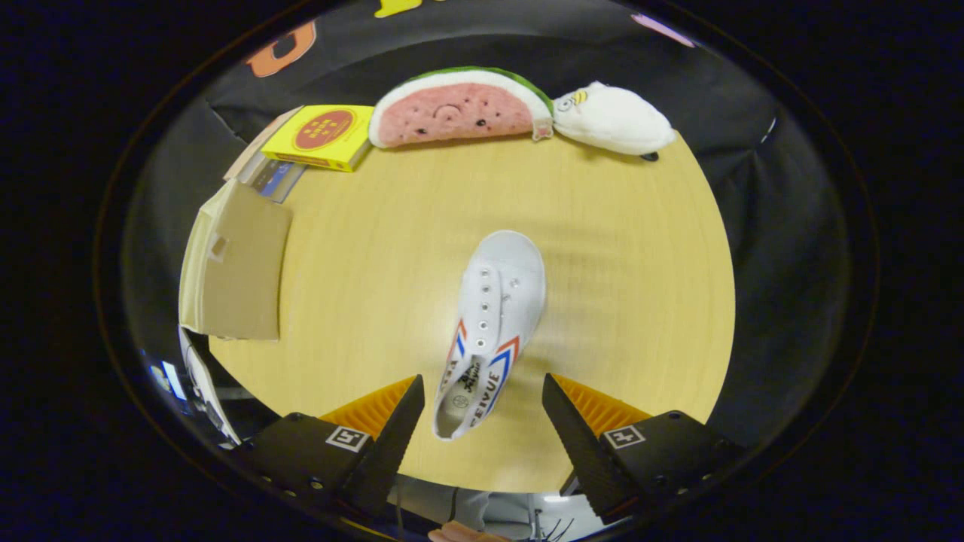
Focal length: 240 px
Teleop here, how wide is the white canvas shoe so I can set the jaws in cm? 6.3 centimeters.
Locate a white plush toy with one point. 614,120
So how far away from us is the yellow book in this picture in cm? 30.0 centimeters.
